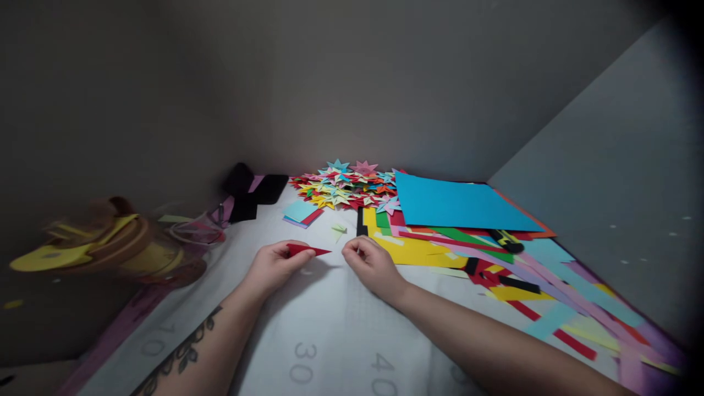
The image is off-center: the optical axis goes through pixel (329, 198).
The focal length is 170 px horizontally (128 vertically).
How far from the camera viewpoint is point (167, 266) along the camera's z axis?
24.8 centimetres

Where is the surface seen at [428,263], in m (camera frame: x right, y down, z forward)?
(0.188, 0.164, 0.328)

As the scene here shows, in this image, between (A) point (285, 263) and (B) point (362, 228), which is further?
(B) point (362, 228)

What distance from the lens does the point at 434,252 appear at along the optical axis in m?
0.35

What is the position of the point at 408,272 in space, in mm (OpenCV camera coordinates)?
(143, 179, 312)

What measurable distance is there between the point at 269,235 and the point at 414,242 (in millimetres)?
312

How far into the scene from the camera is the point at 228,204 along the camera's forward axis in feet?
1.55

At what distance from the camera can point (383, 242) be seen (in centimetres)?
36.7

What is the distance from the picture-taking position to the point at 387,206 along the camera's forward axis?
0.44m

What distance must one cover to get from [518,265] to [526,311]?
10.1 cm

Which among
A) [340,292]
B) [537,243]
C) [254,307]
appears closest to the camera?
[254,307]

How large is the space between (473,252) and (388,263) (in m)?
0.22

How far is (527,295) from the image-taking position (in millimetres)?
286

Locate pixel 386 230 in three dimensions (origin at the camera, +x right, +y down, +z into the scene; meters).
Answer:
(0.127, 0.097, 0.388)

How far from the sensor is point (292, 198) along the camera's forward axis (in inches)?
19.56

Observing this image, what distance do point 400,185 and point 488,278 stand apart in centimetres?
29.6

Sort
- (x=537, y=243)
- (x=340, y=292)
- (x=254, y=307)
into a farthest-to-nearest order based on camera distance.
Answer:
(x=537, y=243) > (x=340, y=292) > (x=254, y=307)

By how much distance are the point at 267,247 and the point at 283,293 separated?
0.11 metres

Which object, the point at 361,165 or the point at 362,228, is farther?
the point at 361,165

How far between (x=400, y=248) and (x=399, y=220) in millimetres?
88

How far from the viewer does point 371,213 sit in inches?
17.12

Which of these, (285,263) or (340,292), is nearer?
(285,263)

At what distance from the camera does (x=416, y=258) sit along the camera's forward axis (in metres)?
0.34
